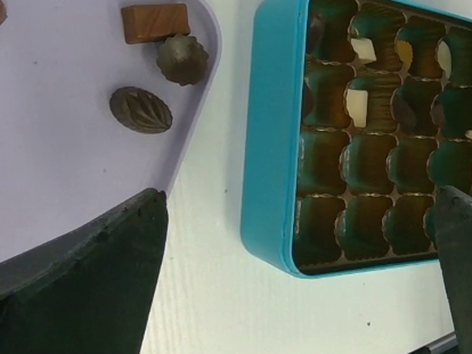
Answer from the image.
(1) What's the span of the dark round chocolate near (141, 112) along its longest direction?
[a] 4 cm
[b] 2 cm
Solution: [a]
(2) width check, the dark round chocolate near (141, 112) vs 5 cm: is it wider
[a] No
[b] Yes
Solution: [a]
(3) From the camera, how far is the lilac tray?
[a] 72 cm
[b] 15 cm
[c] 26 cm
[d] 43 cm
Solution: [c]
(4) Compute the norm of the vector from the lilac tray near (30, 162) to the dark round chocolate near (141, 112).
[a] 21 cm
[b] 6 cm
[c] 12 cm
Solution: [b]
